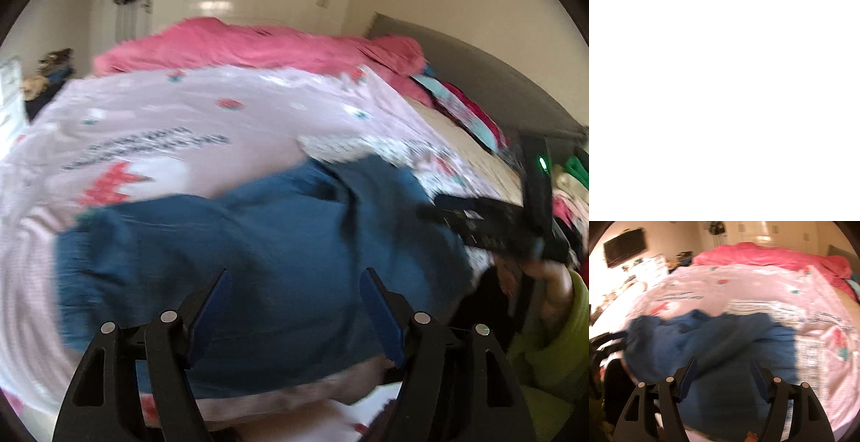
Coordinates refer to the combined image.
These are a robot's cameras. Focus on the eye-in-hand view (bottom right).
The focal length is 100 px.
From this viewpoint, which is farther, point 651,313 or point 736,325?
point 651,313

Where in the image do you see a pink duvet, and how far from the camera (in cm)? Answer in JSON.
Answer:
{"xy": [767, 255], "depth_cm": 57.0}

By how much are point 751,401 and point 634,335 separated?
0.30 m

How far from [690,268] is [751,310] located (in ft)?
2.40

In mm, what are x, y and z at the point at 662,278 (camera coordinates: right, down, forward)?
(-965, -867, 1269)

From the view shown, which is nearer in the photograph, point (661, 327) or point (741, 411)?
point (741, 411)

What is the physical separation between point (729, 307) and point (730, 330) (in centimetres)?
11.0

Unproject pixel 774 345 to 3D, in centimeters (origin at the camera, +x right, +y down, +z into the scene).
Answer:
(9.0, 2.3, 16.6)

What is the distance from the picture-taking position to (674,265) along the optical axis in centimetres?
137.4

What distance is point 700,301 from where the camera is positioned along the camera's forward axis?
326mm

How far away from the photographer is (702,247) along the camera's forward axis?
2.47 metres

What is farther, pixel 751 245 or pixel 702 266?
pixel 751 245

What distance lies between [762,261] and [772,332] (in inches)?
27.52

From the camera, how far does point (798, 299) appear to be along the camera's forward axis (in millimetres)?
267

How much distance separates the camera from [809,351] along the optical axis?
144mm

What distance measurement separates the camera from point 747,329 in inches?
7.45

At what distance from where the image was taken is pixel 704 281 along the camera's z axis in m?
0.44

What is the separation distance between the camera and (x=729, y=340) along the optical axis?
17.6 centimetres
